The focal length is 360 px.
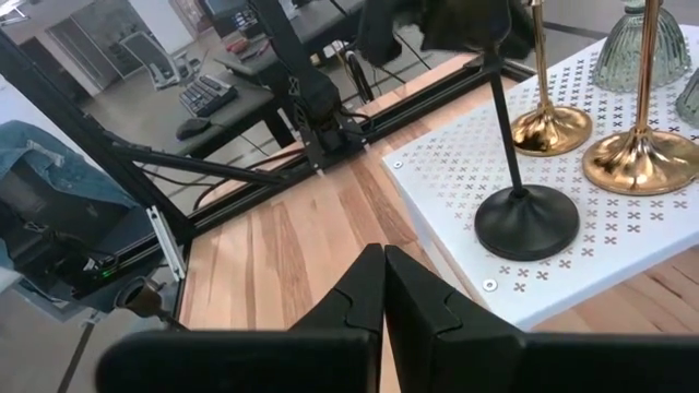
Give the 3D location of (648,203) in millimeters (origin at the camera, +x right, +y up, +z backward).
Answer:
(196, -4, -230)

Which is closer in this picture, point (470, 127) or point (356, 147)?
point (470, 127)

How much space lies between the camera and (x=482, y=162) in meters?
0.32

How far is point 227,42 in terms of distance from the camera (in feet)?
4.80

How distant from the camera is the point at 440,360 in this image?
5.6 cm

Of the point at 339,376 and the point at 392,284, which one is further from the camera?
the point at 392,284

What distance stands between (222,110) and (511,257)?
1070 millimetres

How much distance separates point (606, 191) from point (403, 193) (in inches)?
6.43

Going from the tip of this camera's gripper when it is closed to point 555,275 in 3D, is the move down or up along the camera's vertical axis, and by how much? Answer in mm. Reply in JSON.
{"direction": "down", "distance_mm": 31}

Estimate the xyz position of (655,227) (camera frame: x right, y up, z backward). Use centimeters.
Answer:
(18.9, -1.9, -21.6)

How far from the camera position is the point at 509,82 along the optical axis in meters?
0.68

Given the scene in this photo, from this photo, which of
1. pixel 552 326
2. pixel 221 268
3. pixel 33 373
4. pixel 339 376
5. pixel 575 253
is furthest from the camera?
pixel 33 373

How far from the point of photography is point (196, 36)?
4104 millimetres

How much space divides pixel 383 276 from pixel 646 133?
0.832 ft

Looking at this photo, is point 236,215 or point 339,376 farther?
point 236,215

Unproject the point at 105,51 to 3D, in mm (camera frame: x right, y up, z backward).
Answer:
(-2735, 1626, -3897)

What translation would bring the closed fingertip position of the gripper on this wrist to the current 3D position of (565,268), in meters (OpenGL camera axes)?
(0.125, -0.026, -0.112)

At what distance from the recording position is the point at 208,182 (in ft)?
2.80

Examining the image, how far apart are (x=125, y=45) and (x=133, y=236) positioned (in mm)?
3334

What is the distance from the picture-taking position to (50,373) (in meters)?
2.08

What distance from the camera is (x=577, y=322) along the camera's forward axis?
1.106 feet

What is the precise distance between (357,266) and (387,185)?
534mm

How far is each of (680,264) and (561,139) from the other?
18.7 centimetres

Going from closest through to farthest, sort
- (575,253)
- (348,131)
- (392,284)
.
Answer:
1. (392,284)
2. (575,253)
3. (348,131)

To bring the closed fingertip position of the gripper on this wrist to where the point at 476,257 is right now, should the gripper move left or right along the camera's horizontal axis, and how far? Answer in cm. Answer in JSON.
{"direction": "right", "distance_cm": 7.9}

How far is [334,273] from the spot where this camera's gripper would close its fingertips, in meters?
0.42

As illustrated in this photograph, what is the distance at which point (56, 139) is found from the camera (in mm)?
1670
